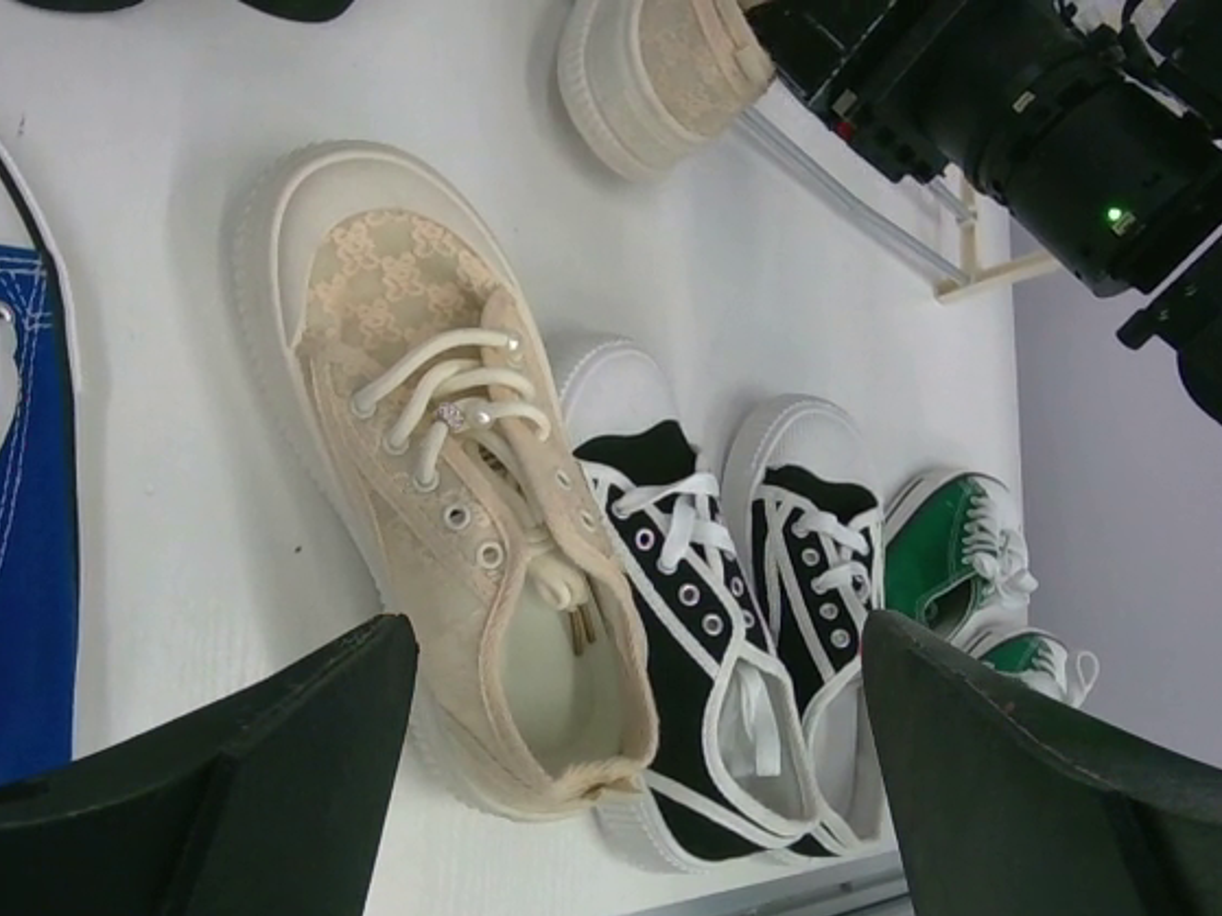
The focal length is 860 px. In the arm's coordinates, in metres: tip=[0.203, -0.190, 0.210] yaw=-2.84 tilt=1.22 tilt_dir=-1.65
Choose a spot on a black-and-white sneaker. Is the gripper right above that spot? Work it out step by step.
Black-and-white sneaker: pixel (801, 479)
Where the gripper would land: (226, 658)
Offset right in the picture ≈ 0.263 m
Offset up in the picture ≈ 0.098 m
Picture right, in the arm's axes = (cos(yaw), sin(yaw)) = (cos(-2.84), sin(-2.84)) = (-0.955, -0.297)
Picture up, in the arm's axes = (-sin(yaw), cos(yaw)) = (0.297, -0.955)
Move = offset right × picture right + offset up × picture up = 0.263 × (-0.955, -0.297) + 0.098 × (0.297, -0.955) = (-0.222, -0.172) m
Target = tip + move = (0.203, -0.190) + (-0.222, -0.172) = (-0.019, -0.362) m
Length of the move = √((-0.222)² + (-0.172)²) = 0.281 m
Lined up (within 0.02 m)? 0.281 ≥ 0.02, so no
